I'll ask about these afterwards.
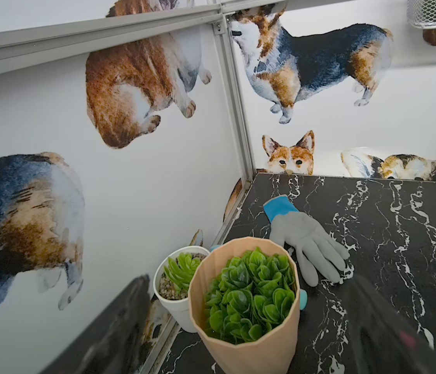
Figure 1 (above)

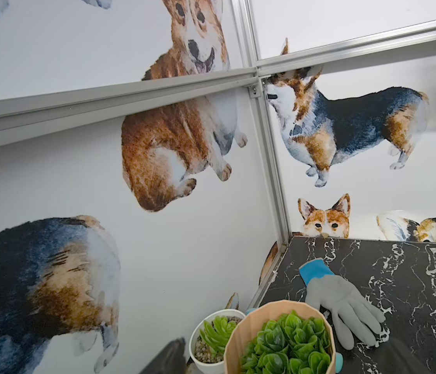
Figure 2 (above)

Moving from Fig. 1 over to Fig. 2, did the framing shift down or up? Up
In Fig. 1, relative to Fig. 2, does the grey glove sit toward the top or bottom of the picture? Top
